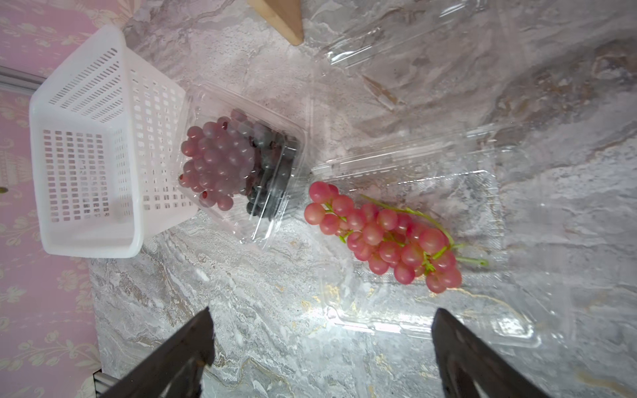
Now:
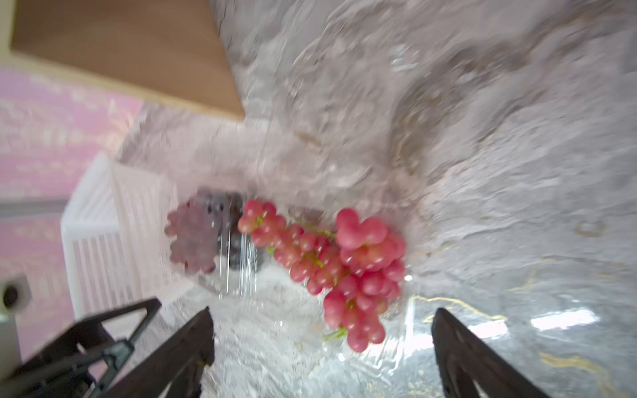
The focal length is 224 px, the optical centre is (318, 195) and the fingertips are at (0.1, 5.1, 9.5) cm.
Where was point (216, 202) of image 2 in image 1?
[257, 134]
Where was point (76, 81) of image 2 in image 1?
out of view
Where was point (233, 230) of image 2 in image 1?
[272, 174]
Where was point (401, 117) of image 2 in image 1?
[509, 98]
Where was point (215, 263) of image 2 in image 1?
[233, 201]
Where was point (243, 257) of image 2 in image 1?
[270, 206]
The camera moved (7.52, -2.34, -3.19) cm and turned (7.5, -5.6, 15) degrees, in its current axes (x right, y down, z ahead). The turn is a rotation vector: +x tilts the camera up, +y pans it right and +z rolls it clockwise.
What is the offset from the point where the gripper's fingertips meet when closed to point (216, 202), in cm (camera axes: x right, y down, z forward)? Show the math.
Match in image 1: (257, 134)
Lens distortion: small
With the camera's turn undone = (257, 134) rotated by (-7.5, 5.6, -15) degrees = (272, 179)
Disparity in x = 272 - 216 = 56 px
Pixels from centre = 272 - 318 = -46 px
Depth = (focal length * move right - pixels from centre * move ahead) / disparity = (224 * 7.52 - (-46) * (-3.19)) / 56 = (1684.48 - 146.74) / 56 = 1537.74 / 56 = 27.5 cm
Right of the camera = (x - centre x) * depth / focal length = (216 - 318) * 27.5 / 224 = -12.5 cm
Down from the camera = (y - centre y) * depth / focal length = (202 - 195) * 27.5 / 224 = 0.9 cm
From the fingertips = (right, down, depth) - fingertips = (-12.5, 0.9, 27.5) - (0.1, 5.1, 9.5) = (-12.6, -4.2, 18.0) cm
Would closing now pinch that exact spot? no
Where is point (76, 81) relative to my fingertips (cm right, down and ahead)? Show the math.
Match in image 1: out of view, so can't triangulate
Depth by eye: about 18.1 cm
Right of the camera: about -19.6 cm
Down from the camera: about -8.6 cm
From the fingertips = (right, down, depth) - fingertips = (-19.6, -8.6, 18.1) - (0.1, 5.1, 9.5) = (-19.7, -13.7, 8.6) cm
Would closing now pinch that exact spot? no
